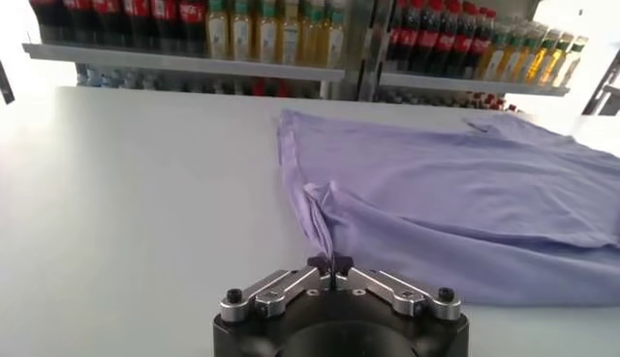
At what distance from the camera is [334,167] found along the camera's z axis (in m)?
0.361

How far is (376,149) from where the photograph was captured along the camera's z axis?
16.31 inches

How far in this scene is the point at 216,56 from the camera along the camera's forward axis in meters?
0.948

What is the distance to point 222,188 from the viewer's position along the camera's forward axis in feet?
0.993

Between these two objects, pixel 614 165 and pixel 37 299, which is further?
pixel 614 165

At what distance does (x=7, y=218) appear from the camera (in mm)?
236

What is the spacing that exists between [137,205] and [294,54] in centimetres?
84.6

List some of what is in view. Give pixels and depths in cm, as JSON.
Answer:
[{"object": "T-shirt", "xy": [465, 213], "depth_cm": 31.8}]

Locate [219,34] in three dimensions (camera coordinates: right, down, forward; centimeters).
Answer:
(-26.1, -42.9, 91.7)

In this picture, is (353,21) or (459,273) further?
(353,21)

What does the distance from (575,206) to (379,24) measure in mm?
721

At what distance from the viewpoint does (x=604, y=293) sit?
0.803ft

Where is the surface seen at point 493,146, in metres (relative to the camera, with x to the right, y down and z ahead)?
(0.273, -0.055, 0.473)

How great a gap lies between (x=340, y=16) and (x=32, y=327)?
40.28 inches

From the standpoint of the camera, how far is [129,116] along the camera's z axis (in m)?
0.399

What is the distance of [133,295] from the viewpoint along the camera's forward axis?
0.199 metres

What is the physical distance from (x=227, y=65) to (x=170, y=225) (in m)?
0.803

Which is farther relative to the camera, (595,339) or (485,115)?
(485,115)
